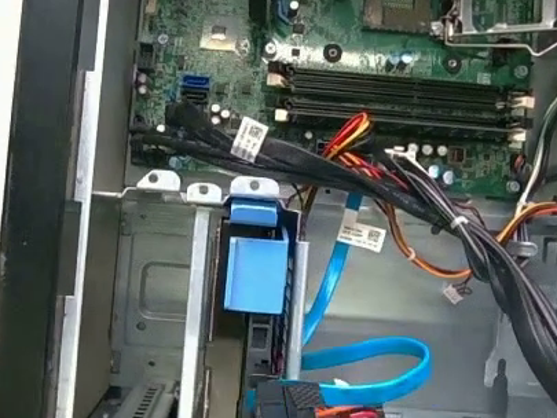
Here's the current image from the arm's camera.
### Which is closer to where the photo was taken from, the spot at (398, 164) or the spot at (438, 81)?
spot at (398, 164)

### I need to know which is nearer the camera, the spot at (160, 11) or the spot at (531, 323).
spot at (531, 323)

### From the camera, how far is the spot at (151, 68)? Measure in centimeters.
32.2

